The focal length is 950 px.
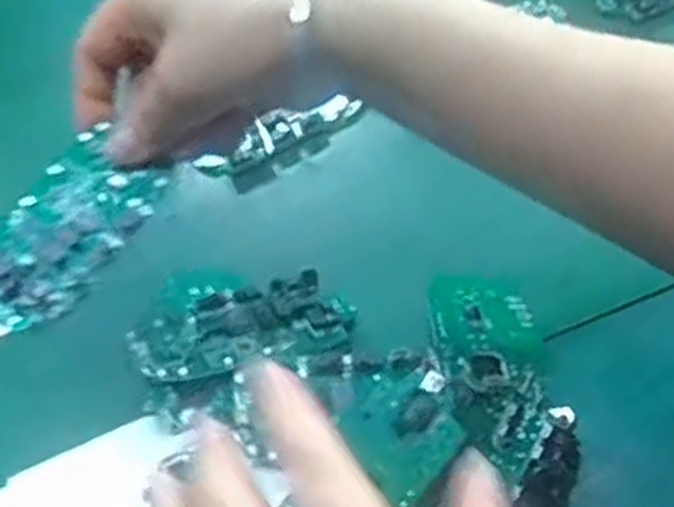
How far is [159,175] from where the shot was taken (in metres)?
0.414

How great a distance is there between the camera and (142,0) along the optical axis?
1.255 ft

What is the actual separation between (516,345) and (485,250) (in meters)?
0.125

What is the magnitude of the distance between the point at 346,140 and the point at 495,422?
0.677 ft

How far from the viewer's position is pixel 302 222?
1.722ft

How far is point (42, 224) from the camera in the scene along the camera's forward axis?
40.2cm

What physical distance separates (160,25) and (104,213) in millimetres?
78

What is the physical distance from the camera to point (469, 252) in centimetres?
51.3

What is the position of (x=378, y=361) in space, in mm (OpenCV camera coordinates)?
(18, 47, 407)

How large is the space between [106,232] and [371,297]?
0.557 ft

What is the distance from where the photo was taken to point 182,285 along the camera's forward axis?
0.467 meters

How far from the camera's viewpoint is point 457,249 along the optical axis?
0.514 metres

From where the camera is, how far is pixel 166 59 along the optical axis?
37.4 cm

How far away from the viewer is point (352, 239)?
0.524m

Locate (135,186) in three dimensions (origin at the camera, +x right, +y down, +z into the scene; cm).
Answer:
(-8.1, -2.6, 41.3)

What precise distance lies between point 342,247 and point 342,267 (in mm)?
11

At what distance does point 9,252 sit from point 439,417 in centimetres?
17.9

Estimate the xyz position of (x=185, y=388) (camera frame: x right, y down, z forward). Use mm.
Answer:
(-61, 56, 402)
